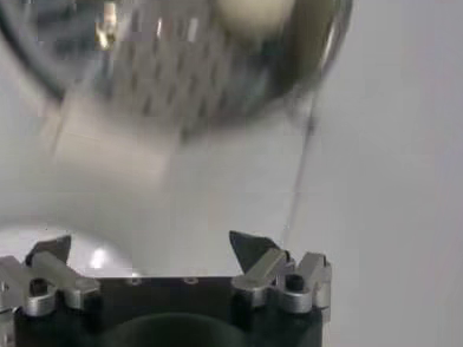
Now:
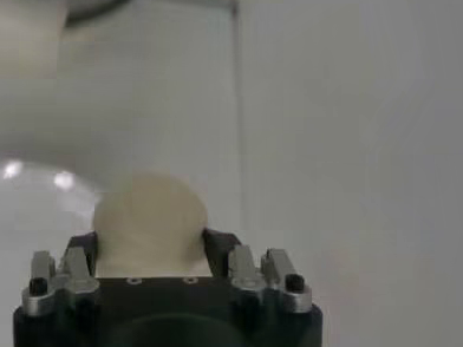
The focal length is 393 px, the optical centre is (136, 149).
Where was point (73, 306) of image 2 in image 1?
on the gripper
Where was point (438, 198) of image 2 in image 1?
out of view
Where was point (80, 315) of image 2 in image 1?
on the gripper
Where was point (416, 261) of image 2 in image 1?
out of view
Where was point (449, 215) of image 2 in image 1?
out of view
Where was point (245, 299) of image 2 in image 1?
on the gripper
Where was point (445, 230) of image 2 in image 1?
out of view
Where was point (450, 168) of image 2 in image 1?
out of view
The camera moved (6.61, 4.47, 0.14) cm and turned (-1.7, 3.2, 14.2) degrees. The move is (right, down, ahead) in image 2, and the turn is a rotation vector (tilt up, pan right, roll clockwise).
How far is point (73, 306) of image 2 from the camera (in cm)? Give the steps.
Same point in image 1: it moves with the camera, so can't triangulate
Depth ≈ 14.4 cm
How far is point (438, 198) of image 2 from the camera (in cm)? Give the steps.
Same point in image 1: out of view, so can't triangulate
Depth ≈ 33.5 cm
